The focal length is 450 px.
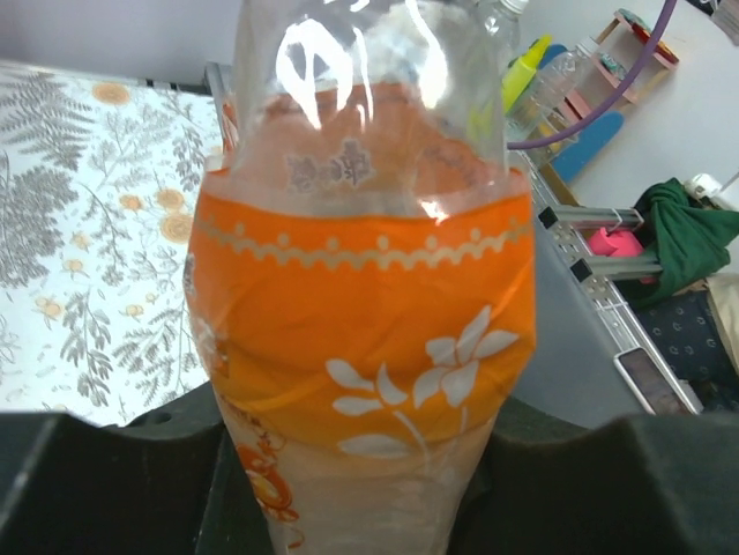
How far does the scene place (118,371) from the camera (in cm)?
36.8

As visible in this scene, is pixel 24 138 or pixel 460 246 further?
pixel 24 138

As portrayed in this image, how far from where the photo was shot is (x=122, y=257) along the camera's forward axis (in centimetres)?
42.7

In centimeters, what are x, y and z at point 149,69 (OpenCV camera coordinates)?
(-28.9, -28.9, 61.4)

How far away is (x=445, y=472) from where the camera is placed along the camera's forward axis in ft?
0.22

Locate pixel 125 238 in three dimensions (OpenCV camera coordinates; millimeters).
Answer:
(-229, -42, 439)

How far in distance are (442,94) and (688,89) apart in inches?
90.92

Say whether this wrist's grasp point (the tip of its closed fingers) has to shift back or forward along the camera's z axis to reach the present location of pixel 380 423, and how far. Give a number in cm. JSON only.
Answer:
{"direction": "back", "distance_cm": 8.7}

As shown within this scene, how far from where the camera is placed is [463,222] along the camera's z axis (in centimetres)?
6.1

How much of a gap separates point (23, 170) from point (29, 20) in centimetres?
22.1

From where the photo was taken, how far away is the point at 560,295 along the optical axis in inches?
26.09

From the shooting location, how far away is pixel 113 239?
0.43 meters

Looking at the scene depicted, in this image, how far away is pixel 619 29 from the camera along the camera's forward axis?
6.470 feet

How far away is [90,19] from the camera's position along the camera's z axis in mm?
542

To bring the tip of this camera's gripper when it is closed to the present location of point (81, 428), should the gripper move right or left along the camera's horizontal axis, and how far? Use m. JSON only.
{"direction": "left", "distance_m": 0.020}

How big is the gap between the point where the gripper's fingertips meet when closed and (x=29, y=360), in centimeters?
32.7

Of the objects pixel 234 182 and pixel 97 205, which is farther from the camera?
pixel 97 205

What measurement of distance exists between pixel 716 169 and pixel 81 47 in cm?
212.8

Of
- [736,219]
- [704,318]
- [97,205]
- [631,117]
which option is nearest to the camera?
[97,205]

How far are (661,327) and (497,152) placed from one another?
1003 millimetres

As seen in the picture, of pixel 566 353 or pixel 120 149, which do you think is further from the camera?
pixel 566 353

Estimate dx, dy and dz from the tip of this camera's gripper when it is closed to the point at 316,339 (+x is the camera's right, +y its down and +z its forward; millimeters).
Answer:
(-4, -10, -90)

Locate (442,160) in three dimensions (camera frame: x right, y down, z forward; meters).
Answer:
(0.011, -0.017, 0.063)

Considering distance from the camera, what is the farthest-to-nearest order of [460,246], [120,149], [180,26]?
[180,26] > [120,149] > [460,246]

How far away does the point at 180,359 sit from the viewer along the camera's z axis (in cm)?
39.5

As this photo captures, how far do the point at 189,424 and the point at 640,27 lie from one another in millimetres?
2428
